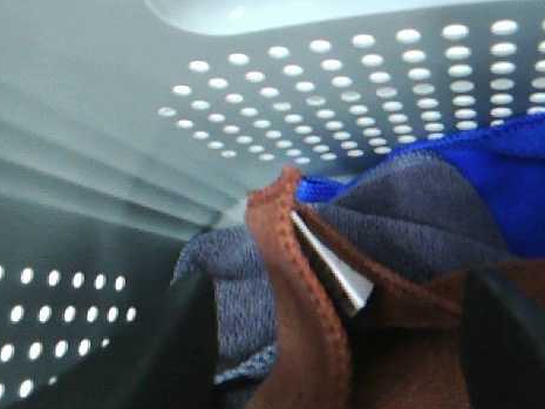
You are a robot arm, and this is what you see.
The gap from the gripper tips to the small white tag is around 0.014 m.
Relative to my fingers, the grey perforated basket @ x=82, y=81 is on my left.
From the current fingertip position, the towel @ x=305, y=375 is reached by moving 0.007 m left, 0.020 m down and 0.004 m forward.
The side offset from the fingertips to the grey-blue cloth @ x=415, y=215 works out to 0.026 m right.
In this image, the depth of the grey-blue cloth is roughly 0.186 m.
